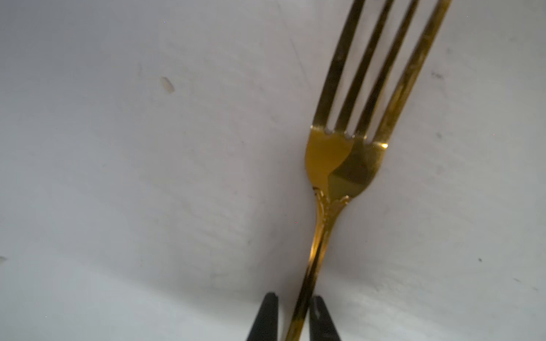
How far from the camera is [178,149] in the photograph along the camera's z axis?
9.4 cm

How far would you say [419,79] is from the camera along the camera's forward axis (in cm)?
7.7

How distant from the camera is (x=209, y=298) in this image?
10.5cm

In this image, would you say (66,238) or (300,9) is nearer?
(300,9)

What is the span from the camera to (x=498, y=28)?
0.233ft

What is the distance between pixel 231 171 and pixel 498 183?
0.309 ft

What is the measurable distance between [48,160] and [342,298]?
124 millimetres

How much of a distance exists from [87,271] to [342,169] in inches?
4.31

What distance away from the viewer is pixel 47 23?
0.093 meters

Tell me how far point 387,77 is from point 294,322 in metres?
0.093

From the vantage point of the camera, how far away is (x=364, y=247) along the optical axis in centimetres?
9.1

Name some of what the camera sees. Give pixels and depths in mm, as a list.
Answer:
- gold fork (344, 166): 82 mm

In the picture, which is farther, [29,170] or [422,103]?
[29,170]

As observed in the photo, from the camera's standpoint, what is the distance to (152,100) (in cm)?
9.2

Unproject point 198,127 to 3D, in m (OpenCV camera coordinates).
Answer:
(-0.026, -0.014, 0.092)

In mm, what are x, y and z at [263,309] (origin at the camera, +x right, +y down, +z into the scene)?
(-3, 44, 86)

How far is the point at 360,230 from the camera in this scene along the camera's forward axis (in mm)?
90
